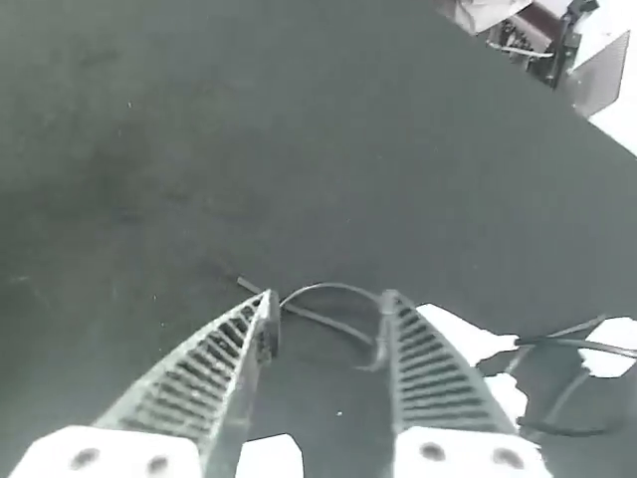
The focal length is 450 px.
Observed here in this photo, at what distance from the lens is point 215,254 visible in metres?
0.304

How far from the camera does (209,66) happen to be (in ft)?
1.116

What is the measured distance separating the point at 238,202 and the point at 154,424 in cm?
24.5

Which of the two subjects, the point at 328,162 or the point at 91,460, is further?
the point at 328,162

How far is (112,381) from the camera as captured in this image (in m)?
0.267

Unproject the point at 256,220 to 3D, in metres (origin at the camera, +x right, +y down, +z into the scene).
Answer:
(-0.051, -0.013, 0.317)

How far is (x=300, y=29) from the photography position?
37.2 centimetres

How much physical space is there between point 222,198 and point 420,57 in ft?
0.726

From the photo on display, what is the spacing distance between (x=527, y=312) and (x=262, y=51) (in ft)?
0.963

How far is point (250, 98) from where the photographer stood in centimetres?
34.2

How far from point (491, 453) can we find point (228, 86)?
0.322 meters

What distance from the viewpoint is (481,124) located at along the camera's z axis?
39.6cm

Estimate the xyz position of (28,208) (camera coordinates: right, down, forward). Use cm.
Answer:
(-18.6, -1.9, 28.0)

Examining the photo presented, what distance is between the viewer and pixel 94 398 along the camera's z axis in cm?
26.2

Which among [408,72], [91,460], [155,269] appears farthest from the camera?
[408,72]

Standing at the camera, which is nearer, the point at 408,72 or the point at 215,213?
the point at 215,213

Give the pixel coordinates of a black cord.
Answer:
(303,312)

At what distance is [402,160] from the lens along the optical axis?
36.4cm
